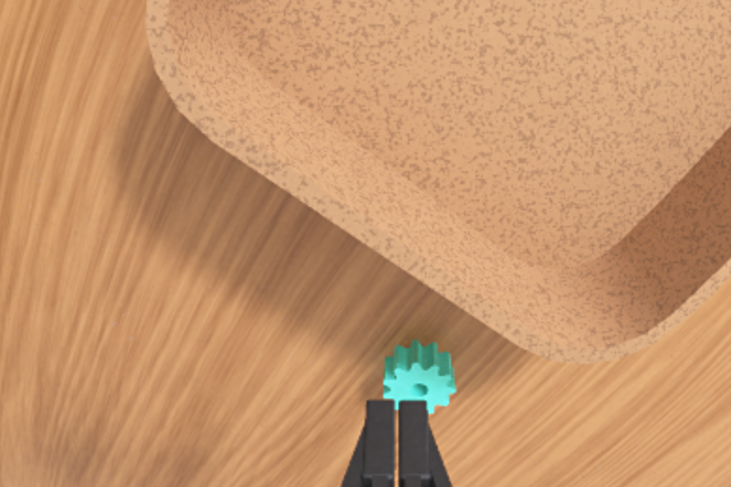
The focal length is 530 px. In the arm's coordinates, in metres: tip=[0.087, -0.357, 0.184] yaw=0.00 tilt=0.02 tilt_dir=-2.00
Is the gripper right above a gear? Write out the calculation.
Gear: pixel (419, 369)
Going straight down, the gripper lands at: (400, 192)
Error right in the image ≈ 0.011 m
Error up in the image ≈ -0.088 m
Image right, in the arm's axes = (cos(yaw), sin(yaw)) = (cos(0.00), sin(0.00)) = (1.000, 0.000)
Image up, in the arm's axes = (-sin(yaw), cos(yaw)) = (0.000, 1.000)
Move = error right × image right + error up × image up = 0.011 × (1.000, 0.000) + (-0.088) × (0.000, 1.000) = (0.011, -0.088) m
New position = tip + move = (0.087, -0.357) + (0.011, -0.088) = (0.098, -0.445) m
Length of the move = √(0.011² + (-0.088)²) = 0.089 m
Lined up (within 0.02 m)? 0.089 ≥ 0.02, so no
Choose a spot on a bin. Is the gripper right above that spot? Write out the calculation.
Bin: pixel (553, 36)
Going straight down, the gripper lands at: (400, 192)
Error right in the image ≈ 0.062 m
Error up in the image ≈ 0.072 m
Image right, in the arm's axes = (cos(yaw), sin(yaw)) = (cos(0.00), sin(0.00)) = (1.000, 0.000)
Image up, in the arm's axes = (-sin(yaw), cos(yaw)) = (0.000, 1.000)
Move = error right × image right + error up × image up = 0.062 × (1.000, 0.000) + 0.072 × (0.000, 1.000) = (0.062, 0.072) m
New position = tip + move = (0.087, -0.357) + (0.062, 0.072) = (0.149, -0.285) m
Length of the move = √(0.062² + 0.072²) = 0.095 m
Lined up (within 0.02 m)? 0.095 ≥ 0.02, so no
